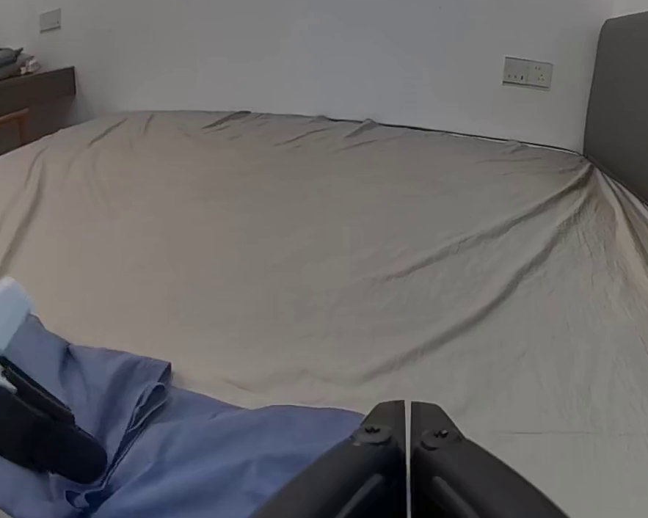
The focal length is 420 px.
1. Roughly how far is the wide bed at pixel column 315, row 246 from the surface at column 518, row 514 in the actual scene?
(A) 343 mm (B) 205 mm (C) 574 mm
(C)
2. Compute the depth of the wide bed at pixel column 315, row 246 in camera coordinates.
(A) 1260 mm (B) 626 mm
(B)
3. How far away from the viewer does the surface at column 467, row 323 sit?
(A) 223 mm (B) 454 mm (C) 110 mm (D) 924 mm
(B)
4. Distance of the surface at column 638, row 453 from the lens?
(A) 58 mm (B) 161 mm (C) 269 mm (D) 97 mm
(C)
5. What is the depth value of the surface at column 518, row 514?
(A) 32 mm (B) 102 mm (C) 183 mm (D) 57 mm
(D)
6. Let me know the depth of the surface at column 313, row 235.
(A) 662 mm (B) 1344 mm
(A)
